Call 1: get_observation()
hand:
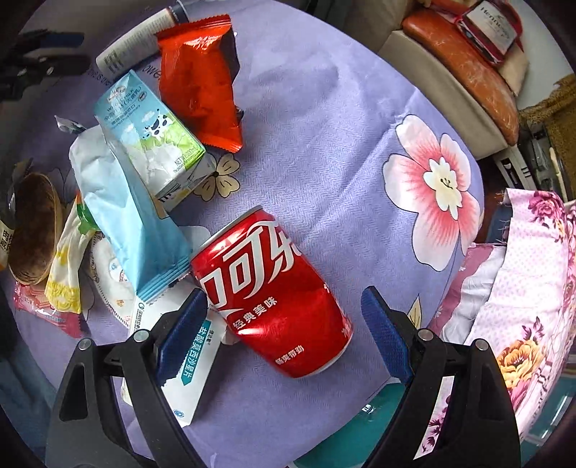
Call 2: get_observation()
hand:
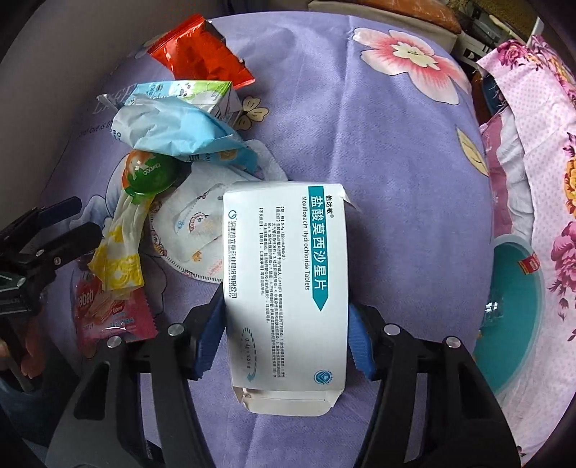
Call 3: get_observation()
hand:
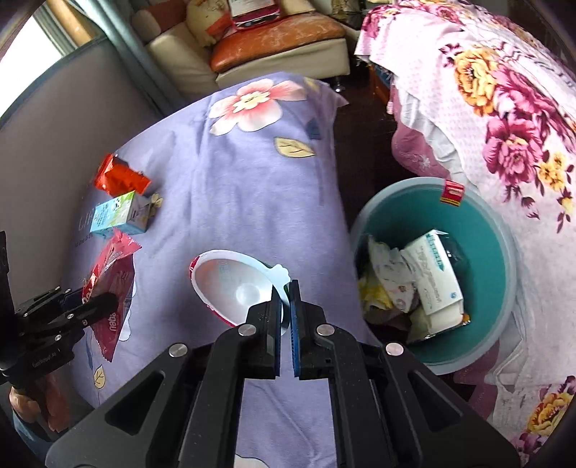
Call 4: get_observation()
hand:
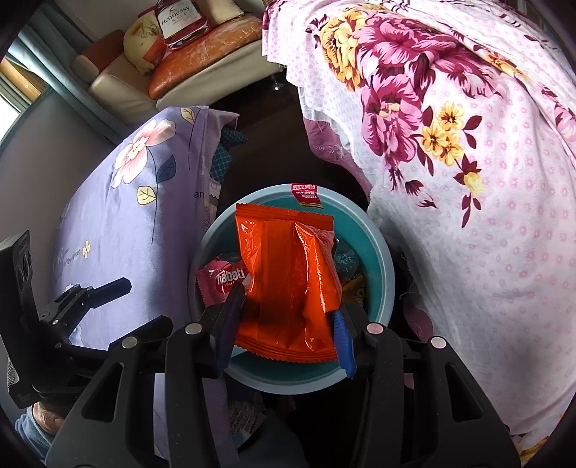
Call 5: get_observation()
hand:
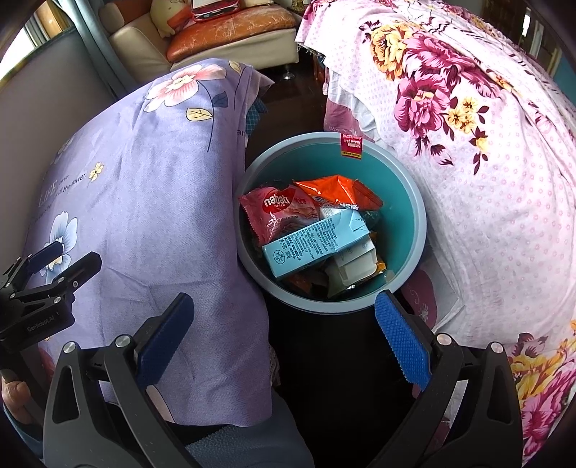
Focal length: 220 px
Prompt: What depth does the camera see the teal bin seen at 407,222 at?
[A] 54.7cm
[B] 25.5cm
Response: B

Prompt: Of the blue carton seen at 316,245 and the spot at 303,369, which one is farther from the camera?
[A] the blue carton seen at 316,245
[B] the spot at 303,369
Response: B

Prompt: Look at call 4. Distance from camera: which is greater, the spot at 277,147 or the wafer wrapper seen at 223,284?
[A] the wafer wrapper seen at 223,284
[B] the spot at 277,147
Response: B

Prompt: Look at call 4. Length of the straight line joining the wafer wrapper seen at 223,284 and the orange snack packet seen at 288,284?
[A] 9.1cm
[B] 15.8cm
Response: B

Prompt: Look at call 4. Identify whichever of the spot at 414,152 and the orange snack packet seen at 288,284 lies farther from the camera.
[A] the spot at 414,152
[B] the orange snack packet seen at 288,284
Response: A

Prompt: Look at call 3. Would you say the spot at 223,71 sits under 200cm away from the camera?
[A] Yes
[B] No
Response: A

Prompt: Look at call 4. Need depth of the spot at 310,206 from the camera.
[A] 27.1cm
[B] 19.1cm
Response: A

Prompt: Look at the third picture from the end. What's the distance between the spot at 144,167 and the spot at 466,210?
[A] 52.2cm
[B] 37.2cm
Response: A

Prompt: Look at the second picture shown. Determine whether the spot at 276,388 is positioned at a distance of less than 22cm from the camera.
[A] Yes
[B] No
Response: A

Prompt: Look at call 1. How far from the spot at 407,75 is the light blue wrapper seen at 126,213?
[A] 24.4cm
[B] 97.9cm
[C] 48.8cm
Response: B

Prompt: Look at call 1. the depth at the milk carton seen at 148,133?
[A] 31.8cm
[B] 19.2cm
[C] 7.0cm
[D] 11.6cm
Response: D

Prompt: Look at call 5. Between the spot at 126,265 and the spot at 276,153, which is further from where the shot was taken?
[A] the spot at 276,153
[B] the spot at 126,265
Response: A

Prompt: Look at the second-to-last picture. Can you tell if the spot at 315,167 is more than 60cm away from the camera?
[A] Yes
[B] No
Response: A

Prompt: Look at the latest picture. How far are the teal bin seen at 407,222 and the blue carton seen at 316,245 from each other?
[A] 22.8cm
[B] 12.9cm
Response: B

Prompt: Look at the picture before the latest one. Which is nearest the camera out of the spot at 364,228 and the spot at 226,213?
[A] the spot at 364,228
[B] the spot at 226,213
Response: A

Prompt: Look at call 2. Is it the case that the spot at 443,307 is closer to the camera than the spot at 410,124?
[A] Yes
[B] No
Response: A

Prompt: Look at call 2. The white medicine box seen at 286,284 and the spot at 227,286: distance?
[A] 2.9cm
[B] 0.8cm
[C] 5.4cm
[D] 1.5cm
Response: A

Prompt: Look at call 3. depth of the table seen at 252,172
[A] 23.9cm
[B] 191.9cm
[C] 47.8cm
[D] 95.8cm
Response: A

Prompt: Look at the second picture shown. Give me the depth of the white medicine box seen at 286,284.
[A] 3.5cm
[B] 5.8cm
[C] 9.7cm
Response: C

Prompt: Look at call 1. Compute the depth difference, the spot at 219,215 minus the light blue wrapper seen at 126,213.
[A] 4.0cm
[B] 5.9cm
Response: B

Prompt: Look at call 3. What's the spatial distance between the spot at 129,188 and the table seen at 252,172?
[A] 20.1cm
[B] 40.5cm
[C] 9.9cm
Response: A

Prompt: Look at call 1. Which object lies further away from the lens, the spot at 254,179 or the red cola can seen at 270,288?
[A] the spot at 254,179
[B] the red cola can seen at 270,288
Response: A

